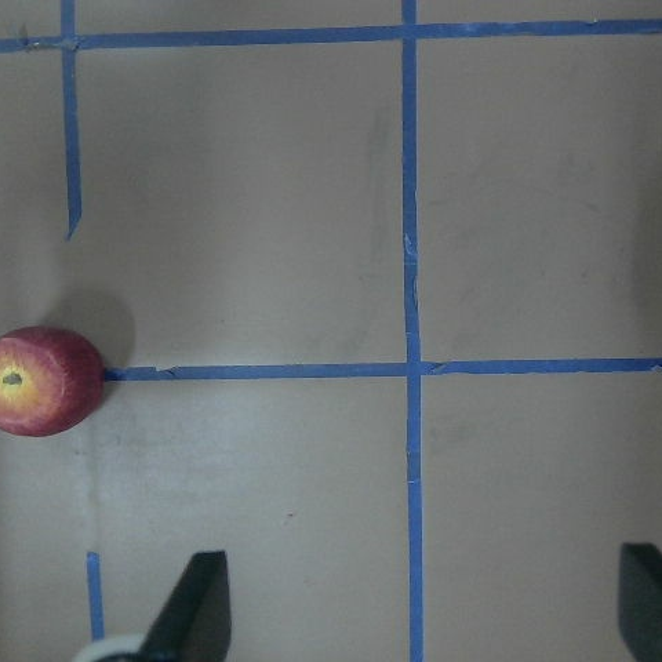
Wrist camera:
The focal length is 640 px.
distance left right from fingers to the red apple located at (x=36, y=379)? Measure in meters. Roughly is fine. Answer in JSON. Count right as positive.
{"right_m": -0.23}

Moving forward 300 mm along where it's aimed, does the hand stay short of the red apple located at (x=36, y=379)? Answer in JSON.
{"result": false}

